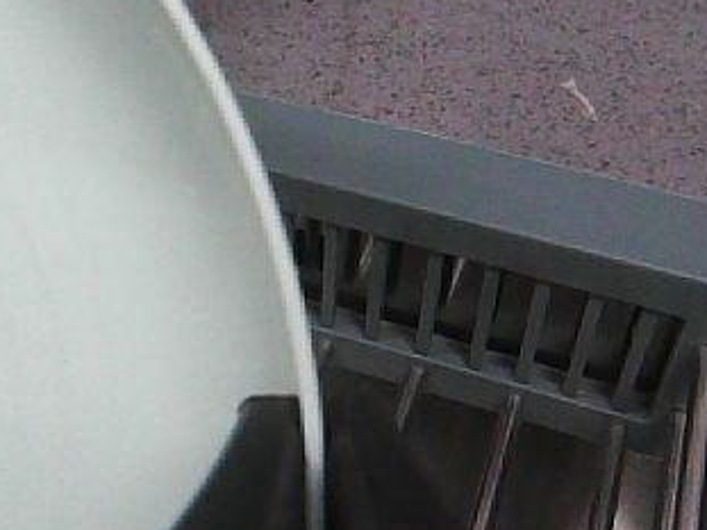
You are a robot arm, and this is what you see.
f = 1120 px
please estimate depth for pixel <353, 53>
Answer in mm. That's 421mm.
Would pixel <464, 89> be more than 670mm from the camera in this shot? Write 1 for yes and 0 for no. 0
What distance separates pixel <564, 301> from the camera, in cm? It's roughly 36.5cm from the lens.
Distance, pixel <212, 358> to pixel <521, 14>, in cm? About 33.6cm, straight-line.
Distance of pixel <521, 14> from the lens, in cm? 44.3cm from the camera.
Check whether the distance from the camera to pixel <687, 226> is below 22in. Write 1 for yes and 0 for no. 1
